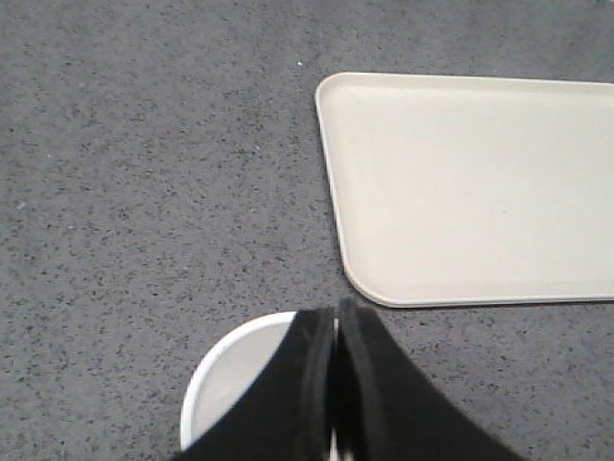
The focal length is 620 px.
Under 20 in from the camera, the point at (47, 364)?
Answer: Yes
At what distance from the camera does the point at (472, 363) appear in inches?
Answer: 14.7 in
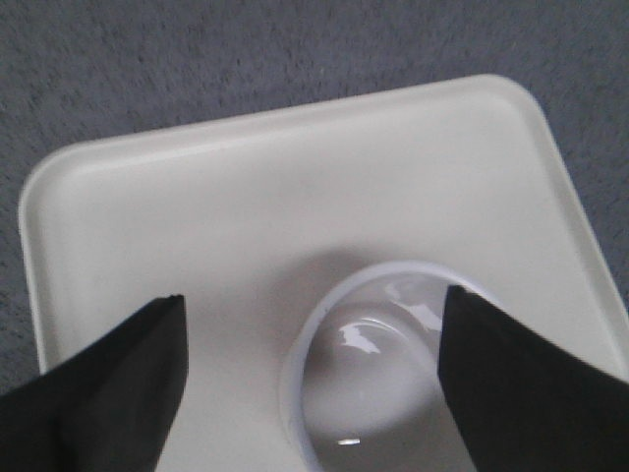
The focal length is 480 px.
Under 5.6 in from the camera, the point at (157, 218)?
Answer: No
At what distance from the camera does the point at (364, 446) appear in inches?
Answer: 9.5 in
